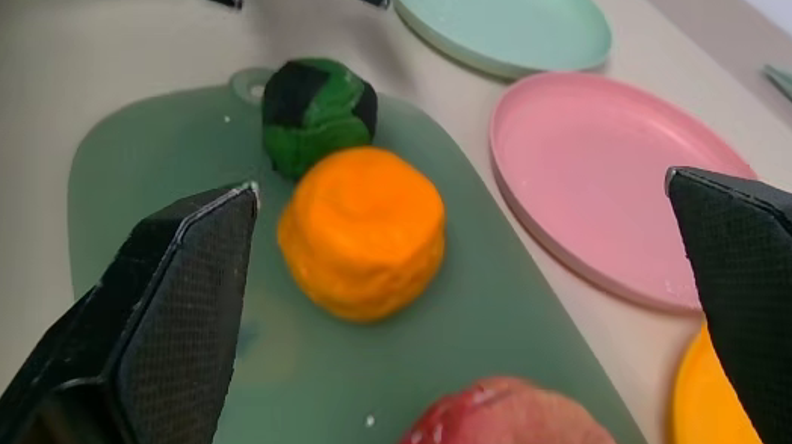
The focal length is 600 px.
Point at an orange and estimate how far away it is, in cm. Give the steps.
Position in the image: (361, 221)
Edge pixels: (315, 302), (411, 166)
Span in the image = √((411 − 315)² + (302 − 166)²) = 166 px
Actual span ≈ 7.0 cm
Depth = focal length × actual span / span in the image = 600 × 7.0 / 166 = 25.3 cm
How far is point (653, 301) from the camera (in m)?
0.316
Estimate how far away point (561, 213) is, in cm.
35.0
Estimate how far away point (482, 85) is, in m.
0.428
